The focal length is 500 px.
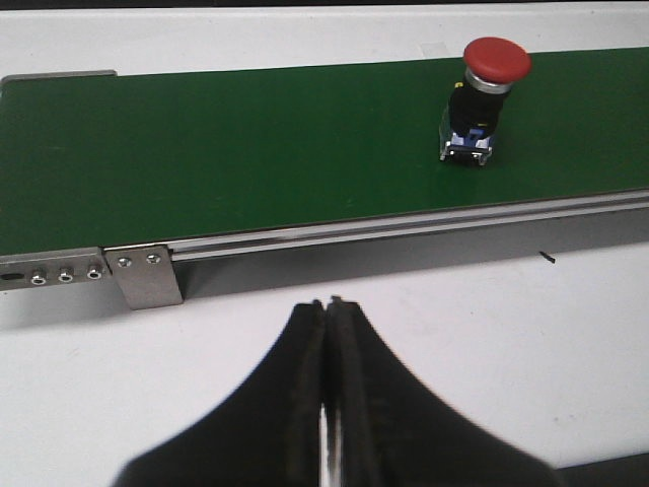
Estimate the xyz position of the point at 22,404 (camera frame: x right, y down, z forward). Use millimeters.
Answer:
(-176, 106, 291)

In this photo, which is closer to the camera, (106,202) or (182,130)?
(106,202)

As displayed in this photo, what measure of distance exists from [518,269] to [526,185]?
76 mm

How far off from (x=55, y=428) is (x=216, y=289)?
121mm

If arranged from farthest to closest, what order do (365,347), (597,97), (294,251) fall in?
(597,97) → (294,251) → (365,347)

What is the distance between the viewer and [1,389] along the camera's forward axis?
0.967 ft

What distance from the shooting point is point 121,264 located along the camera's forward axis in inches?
11.21

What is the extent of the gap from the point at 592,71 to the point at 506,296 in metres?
0.210

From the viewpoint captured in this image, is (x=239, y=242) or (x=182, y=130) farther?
(x=182, y=130)

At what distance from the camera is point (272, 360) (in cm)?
8.8

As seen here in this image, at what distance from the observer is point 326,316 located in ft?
0.374

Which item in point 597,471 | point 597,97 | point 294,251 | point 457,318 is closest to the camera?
point 597,471

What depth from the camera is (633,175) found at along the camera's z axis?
345 millimetres

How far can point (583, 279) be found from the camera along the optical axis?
37.4 centimetres

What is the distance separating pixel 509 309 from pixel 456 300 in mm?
37

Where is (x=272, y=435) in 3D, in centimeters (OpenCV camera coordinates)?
(-0.7, 2.7, 6.3)

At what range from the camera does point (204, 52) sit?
0.500 meters

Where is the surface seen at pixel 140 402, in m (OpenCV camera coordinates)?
(-0.109, 0.107, 0.297)

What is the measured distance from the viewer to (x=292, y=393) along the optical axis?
0.075 meters

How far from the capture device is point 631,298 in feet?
1.203

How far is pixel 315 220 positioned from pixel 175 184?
0.297 feet

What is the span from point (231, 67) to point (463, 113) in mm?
266

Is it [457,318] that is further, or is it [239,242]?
[457,318]
